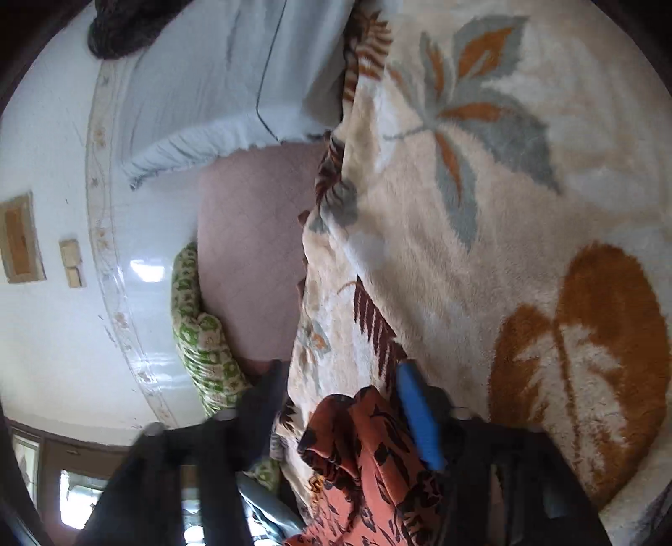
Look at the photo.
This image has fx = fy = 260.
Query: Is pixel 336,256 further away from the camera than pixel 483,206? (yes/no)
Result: Yes
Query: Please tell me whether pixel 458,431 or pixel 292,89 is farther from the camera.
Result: It's pixel 292,89.
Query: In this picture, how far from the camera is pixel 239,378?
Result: Maybe 20 inches.
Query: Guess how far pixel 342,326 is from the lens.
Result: Somewhere near 11 inches.
